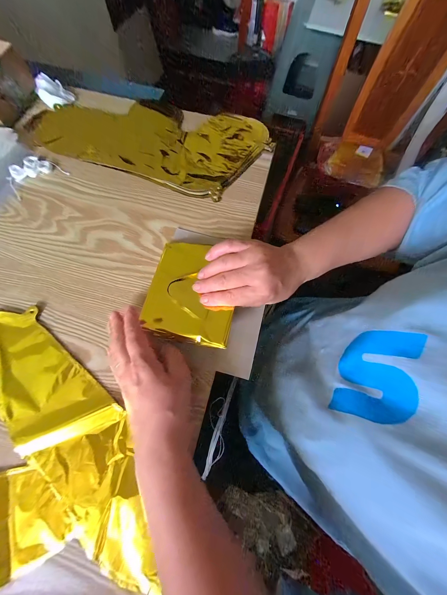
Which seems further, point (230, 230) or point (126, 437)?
point (230, 230)

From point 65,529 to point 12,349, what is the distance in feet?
0.71

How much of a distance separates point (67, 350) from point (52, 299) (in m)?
0.08

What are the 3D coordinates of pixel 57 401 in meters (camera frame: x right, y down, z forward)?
(-0.202, 0.126, 0.267)

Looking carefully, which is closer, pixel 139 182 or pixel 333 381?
pixel 333 381

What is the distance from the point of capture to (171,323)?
28.2cm

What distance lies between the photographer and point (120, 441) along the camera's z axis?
10.03 inches

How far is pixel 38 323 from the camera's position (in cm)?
30.2

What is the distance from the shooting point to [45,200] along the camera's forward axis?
374mm

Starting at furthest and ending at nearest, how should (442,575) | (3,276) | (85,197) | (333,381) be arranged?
(85,197), (3,276), (333,381), (442,575)

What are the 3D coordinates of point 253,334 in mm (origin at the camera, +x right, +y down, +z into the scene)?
(41, 49, 292)

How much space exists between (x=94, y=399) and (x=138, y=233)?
0.805ft

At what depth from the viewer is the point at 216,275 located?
26.2 centimetres

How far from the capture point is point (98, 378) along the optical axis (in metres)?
0.28

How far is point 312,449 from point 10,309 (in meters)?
0.42

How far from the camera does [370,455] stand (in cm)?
15.4

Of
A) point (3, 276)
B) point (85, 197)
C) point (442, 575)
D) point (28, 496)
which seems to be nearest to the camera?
point (442, 575)

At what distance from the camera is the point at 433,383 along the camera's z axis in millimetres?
147

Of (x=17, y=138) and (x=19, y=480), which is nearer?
(x=19, y=480)

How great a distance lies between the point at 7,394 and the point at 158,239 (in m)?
0.28

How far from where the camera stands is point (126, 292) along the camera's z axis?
1.049 ft

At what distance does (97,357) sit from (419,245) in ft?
1.40

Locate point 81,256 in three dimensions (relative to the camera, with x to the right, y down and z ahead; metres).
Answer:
(-0.219, -0.063, 0.338)
